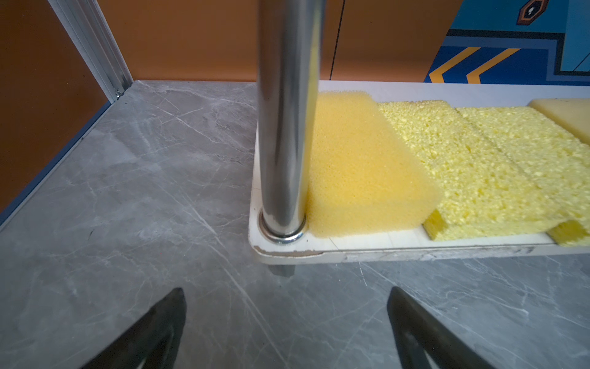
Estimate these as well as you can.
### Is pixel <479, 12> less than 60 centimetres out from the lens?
Yes

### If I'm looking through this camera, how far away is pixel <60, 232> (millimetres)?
184

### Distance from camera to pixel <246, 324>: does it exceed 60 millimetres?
Yes

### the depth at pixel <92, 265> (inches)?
6.6

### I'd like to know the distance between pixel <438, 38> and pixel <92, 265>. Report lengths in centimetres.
58.2

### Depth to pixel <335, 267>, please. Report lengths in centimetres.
17.4

